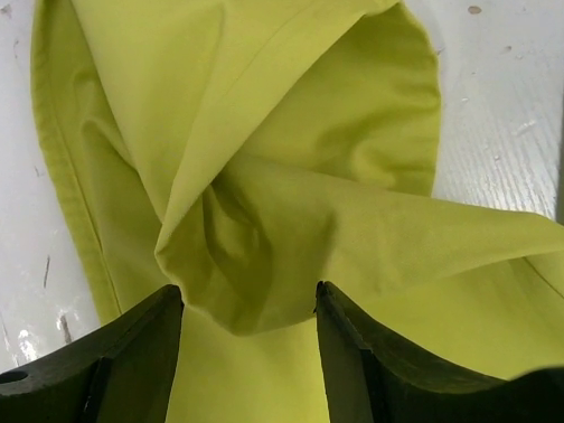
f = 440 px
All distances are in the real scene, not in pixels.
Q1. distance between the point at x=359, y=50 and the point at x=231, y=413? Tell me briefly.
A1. approx 19.0 cm

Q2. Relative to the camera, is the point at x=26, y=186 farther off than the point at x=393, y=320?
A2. yes

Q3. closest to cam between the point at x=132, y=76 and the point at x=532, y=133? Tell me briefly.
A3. The point at x=132, y=76.

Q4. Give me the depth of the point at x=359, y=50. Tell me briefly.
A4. Maybe 20.6 cm.

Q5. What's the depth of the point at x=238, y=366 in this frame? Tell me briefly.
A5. Roughly 22.6 cm from the viewpoint.

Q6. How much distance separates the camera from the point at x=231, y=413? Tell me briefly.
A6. The depth is 22.6 cm.

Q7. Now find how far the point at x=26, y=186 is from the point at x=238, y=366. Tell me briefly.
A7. My estimate is 16.2 cm.

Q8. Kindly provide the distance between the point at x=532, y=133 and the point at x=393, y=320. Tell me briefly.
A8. approx 10.9 cm

